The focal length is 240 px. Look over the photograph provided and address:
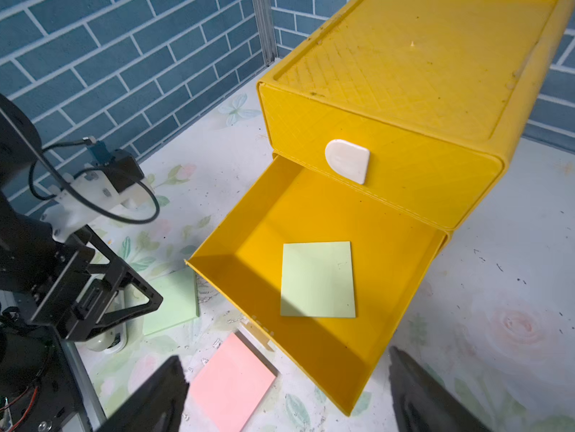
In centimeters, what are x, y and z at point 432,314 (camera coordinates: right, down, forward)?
(18.0, 11.5, 30.5)

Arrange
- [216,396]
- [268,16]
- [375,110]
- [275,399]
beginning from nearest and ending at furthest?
[275,399] → [375,110] → [216,396] → [268,16]

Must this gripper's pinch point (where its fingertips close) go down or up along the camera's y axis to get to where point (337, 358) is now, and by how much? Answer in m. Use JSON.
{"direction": "down", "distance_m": 0.071}

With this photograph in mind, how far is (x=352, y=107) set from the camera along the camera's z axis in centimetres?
17.4

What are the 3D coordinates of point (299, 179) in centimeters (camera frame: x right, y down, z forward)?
(1.6, -4.5, 33.1)

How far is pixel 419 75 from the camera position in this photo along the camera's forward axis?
19.1 cm

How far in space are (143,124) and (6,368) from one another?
47.5 cm

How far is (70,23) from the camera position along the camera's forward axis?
0.410 metres

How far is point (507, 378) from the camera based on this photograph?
263mm

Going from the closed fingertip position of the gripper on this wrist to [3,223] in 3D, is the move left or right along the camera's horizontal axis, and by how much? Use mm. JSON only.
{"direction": "left", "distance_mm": 191}

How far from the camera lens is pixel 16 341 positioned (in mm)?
283

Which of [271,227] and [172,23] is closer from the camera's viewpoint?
[271,227]

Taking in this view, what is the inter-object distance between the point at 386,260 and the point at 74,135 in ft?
2.005

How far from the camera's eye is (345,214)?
29.6 cm

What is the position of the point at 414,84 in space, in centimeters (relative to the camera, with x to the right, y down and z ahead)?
(9.3, -9.0, 18.4)

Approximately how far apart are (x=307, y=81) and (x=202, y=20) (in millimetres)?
529

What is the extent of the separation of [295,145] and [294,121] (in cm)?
2.5

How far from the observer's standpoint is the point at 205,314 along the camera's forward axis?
0.337m

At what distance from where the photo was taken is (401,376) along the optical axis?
0.089m

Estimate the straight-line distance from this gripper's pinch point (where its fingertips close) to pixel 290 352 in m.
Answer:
0.146

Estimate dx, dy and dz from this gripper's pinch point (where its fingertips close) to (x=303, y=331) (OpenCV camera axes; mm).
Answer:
(19, 55, 148)

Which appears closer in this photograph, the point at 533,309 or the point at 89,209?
the point at 89,209

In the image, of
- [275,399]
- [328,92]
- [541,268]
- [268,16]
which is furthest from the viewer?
[268,16]

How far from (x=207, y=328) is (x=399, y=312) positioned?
245mm

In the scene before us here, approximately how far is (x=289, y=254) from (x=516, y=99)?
0.714ft

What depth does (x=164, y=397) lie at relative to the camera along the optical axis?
7.8cm

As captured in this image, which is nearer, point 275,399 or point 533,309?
point 275,399
